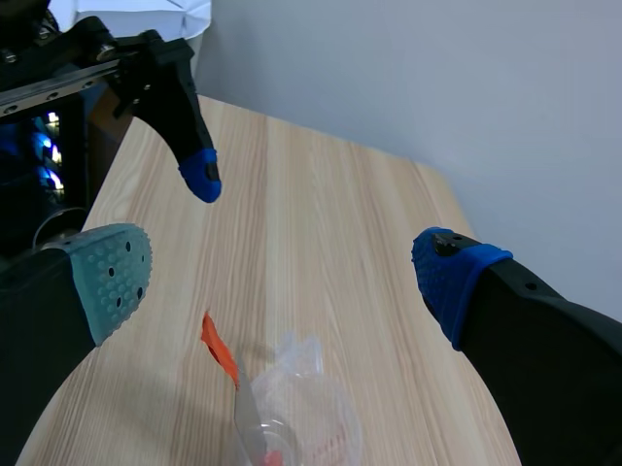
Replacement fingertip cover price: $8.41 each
How far into the scene is the cup @ (302, 418), counting from the camera (cm)? Answer in a sentence.
From where the picture was taken, the cup @ (302, 418) is about 35.7 centimetres away.
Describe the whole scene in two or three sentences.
Black robot fingers with blue and teal textured tips reach in over a light wood-grain surface. A clear plastic container sits near the bottom edge, with an orange piece beside it. A plain pale grey area fills the upper right, and a white object and dark equipment are partly visible at the upper left.
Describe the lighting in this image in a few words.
Soft, fairly even indoor light
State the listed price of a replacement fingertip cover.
The replacement fingertip cover is priced at $8.41 each.
What's the depth to the surface at (588, 434) (cm)? Answer in a sentence.
Judging by eye, the surface at (588, 434) is 6.4 centimetres from the camera.
Which sits in front relative to the camera, the surface at (2, 353) or the surface at (484, 101)? Answer in a sentence.
Of the surface at (2, 353) and the surface at (484, 101), the shallower in depth is the surface at (2, 353).
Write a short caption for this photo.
Robot gripper above a wooden tabletop
